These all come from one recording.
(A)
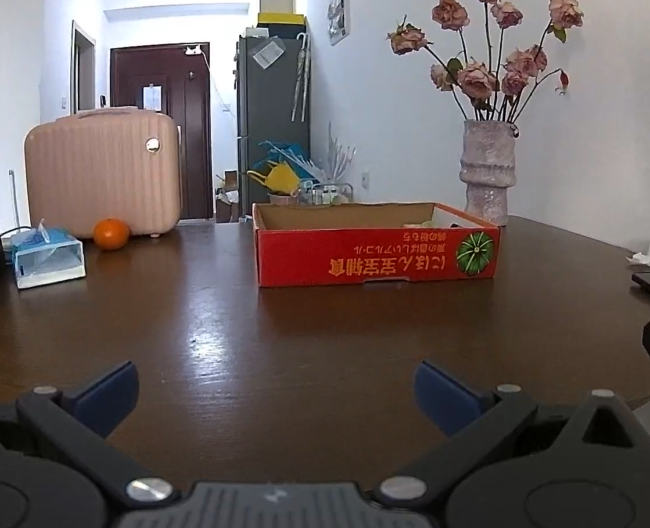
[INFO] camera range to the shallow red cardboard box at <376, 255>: 53.4 centimeters
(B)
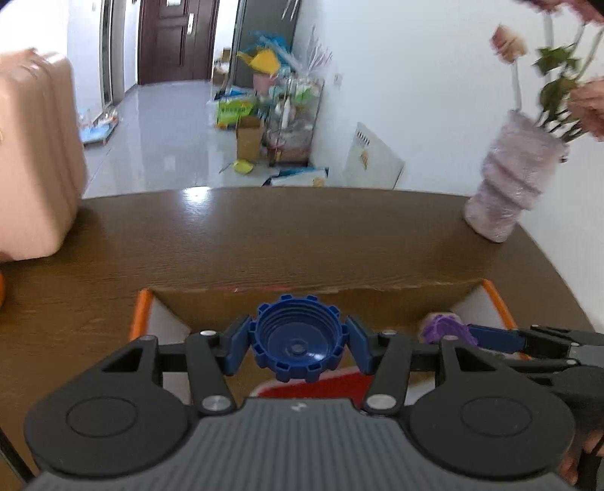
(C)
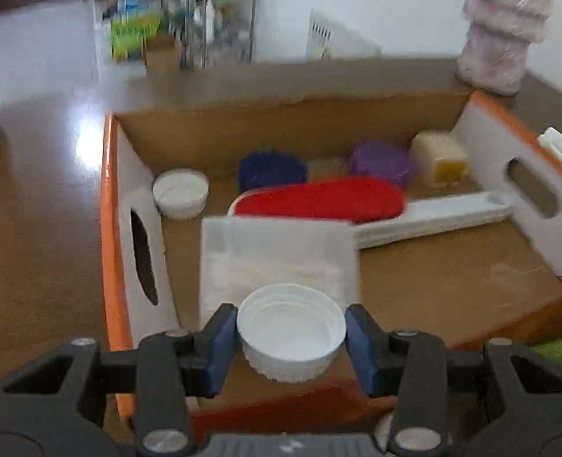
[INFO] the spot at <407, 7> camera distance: 101.4 centimeters
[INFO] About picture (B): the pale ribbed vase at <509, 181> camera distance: 37.2 centimeters
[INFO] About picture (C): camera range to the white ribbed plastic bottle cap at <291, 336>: 14.9 centimeters
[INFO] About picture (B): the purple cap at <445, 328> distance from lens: 19.7 centimeters
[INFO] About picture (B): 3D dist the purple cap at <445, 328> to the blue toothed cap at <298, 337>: 12.8 centimeters
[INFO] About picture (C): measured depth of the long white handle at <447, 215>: 30.7 centimeters
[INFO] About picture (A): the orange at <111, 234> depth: 67.0 centimeters
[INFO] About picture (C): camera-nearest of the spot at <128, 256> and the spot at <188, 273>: the spot at <128, 256>
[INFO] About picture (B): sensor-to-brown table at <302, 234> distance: 36.5 centimeters
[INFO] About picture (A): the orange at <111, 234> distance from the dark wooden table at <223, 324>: 37.7 centimeters
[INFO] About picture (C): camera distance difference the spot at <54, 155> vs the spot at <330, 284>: 13.8 centimeters
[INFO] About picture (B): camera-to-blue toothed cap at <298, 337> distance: 14.5 centimeters
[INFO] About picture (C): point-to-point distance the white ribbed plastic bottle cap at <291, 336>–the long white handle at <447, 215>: 20.4 centimeters
